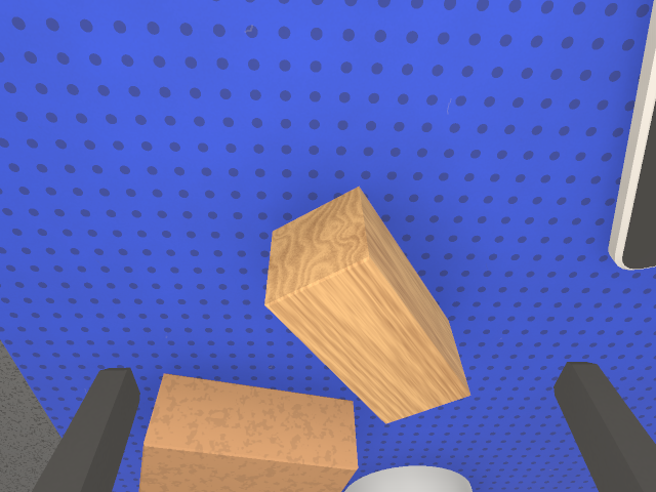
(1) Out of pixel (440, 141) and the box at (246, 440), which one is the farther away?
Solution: the box at (246, 440)
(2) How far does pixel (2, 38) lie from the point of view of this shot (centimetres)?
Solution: around 13.1cm
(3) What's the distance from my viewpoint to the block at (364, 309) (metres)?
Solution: around 0.148m
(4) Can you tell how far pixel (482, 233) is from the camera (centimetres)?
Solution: around 18.0cm
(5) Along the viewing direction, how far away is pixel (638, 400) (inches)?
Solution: around 10.1in
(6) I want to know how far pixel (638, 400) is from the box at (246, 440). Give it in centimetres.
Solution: around 21.3cm
